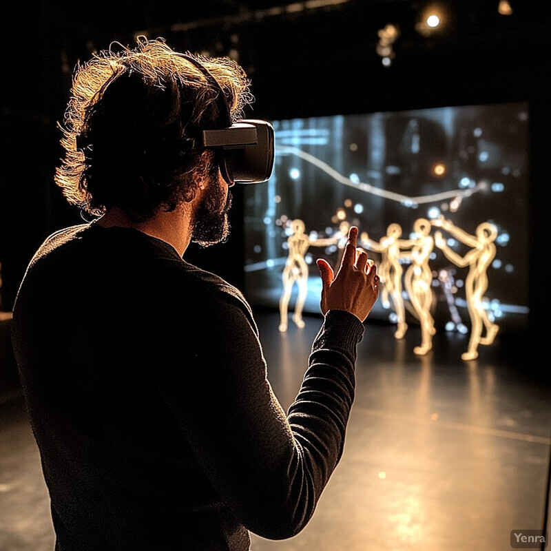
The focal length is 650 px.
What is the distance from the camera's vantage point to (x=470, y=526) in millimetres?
2346

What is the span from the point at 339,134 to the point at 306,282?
1.45 metres

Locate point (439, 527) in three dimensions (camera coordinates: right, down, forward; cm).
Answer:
(60, 91, 234)

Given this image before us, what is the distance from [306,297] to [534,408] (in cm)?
309

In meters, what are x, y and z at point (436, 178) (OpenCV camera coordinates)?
(1.40, -0.85, 5.63)

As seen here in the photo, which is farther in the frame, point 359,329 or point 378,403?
point 378,403

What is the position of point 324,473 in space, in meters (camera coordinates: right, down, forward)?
(0.06, 0.25, 0.82)

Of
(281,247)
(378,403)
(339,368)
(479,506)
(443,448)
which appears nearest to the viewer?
(339,368)

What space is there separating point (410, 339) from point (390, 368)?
0.99 m

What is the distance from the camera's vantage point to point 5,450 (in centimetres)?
312

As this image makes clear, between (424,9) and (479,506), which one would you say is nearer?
(479,506)

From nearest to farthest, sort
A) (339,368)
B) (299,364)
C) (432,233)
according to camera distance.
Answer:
1. (339,368)
2. (299,364)
3. (432,233)

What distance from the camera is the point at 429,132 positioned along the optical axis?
222 inches

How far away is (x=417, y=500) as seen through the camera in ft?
8.39

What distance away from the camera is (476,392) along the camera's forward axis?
396cm

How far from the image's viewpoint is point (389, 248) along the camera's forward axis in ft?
18.0

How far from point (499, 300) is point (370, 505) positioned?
11.1ft

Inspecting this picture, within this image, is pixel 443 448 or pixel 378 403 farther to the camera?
pixel 378 403

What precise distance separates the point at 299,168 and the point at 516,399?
342 cm

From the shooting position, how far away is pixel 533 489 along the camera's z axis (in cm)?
263

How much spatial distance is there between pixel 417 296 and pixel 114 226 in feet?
15.6

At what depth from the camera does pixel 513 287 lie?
541cm

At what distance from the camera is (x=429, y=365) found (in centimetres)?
462
